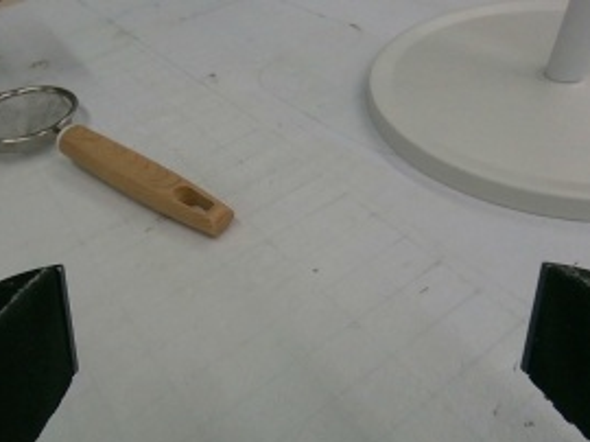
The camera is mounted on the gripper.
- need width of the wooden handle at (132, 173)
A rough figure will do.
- About 2 cm, judging by the image.
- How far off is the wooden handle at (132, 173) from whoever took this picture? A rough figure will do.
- I'd say 24 cm.
